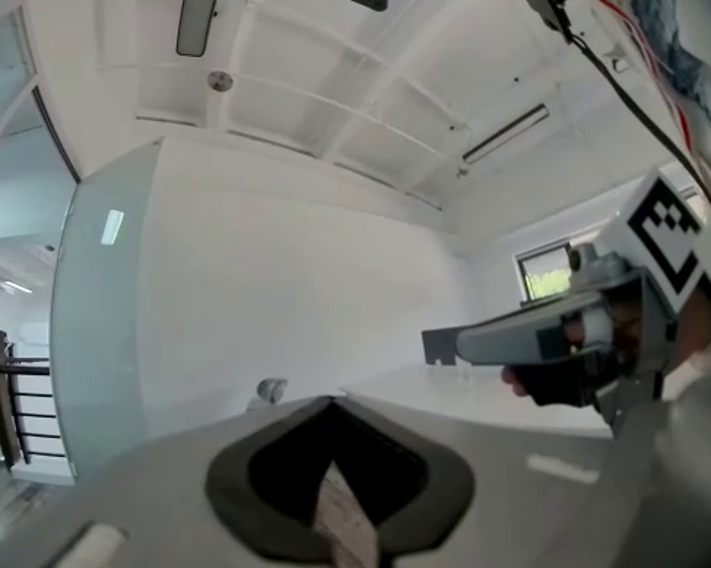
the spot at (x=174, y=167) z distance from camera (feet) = 4.8
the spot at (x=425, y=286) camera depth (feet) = 9.3
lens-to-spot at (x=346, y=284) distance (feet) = 7.0
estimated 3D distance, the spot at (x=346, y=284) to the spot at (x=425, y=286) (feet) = 4.0
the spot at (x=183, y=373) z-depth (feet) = 3.8
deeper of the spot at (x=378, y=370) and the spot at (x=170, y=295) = spot at (x=378, y=370)
